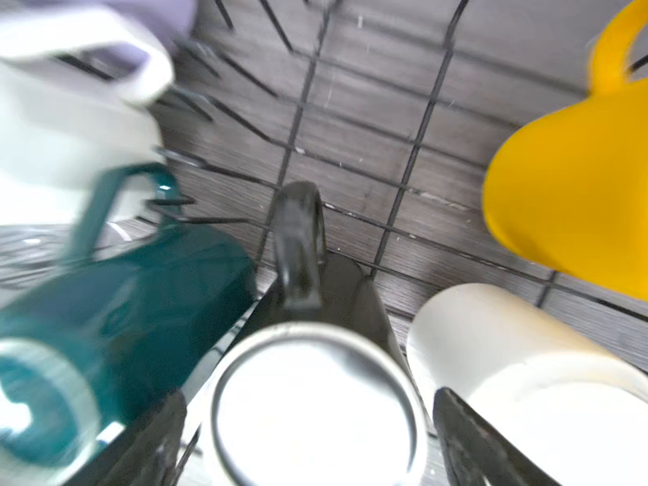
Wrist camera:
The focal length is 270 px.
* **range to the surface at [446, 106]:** 17.8 centimetres
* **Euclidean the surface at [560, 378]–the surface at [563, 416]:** 1.2 centimetres
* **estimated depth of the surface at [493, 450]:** 6.6 centimetres
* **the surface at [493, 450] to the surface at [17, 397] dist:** 12.8 centimetres
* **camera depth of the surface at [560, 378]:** 10.2 centimetres
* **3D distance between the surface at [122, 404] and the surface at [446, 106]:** 21.4 centimetres
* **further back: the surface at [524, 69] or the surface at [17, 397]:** The surface at [524, 69]
